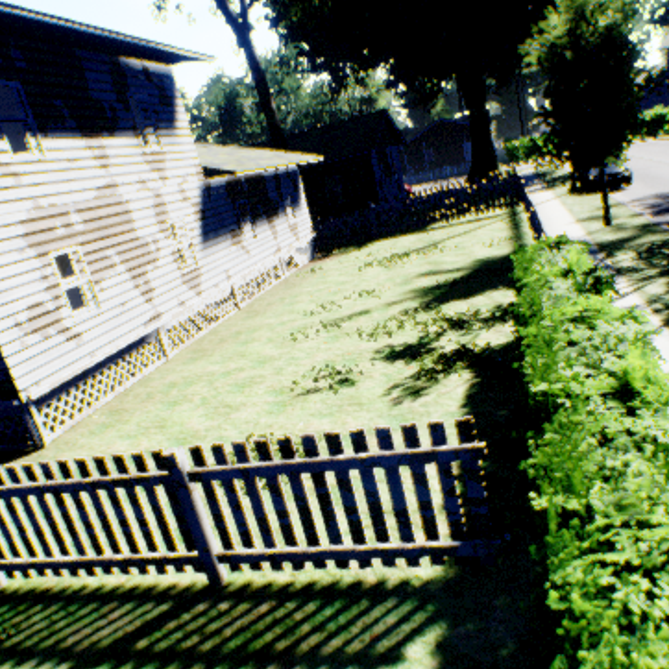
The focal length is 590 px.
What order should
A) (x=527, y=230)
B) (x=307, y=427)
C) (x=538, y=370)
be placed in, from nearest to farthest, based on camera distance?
(x=538, y=370), (x=307, y=427), (x=527, y=230)

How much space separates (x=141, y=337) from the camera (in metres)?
15.5

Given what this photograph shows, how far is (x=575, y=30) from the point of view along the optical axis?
17417mm

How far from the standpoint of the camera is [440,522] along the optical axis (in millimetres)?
6449

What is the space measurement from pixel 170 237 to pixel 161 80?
196 inches

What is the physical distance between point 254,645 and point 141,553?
195 cm

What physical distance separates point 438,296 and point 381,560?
11.3 m

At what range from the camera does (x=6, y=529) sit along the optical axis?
700cm

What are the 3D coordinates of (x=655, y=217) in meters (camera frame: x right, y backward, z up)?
(10.73, -19.86, 3.87)

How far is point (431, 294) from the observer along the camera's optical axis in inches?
657

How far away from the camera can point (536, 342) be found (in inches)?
251

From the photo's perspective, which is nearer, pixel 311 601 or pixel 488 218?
pixel 311 601

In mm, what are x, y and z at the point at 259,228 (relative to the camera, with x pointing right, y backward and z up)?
(-2957, -23717, 4151)

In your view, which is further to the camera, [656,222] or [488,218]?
[488,218]

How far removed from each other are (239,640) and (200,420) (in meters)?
6.26

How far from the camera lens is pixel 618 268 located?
14.3 meters

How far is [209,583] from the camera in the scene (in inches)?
248

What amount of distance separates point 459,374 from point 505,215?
20096mm

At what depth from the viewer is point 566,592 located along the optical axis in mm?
2946

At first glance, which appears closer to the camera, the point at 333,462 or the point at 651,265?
the point at 333,462

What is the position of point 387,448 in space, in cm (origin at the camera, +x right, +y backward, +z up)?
(48, -537, -105)

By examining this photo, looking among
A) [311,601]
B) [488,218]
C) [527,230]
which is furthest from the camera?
[488,218]

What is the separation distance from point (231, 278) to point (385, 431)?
16213 mm
